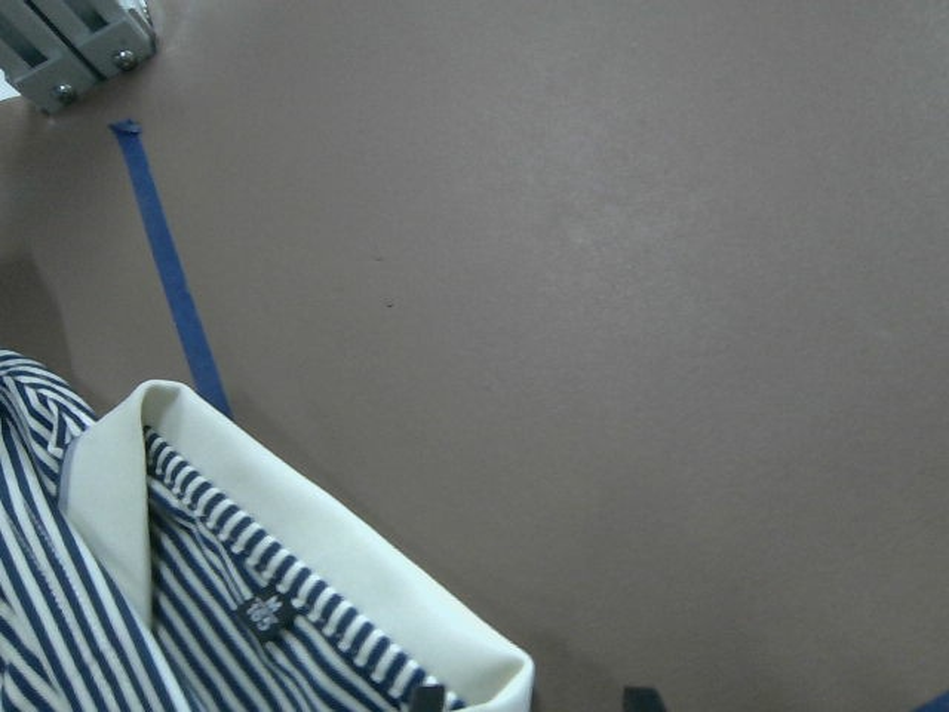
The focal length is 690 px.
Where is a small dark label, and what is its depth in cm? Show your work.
Location: (269, 611)
Endpoints: (250, 628), (284, 599)
Apparent span = √((284 − 250)² + (628 − 599)²) = 45 px
Physical span ≈ 1.3 cm
Distance from the camera = focal length × physical span / apparent span = 690 × 1.3 / 45 = 19.9 cm
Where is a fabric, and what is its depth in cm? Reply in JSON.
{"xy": [183, 574], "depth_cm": 22.2}
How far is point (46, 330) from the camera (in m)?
0.286
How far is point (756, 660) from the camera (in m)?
0.184
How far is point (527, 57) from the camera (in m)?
0.287
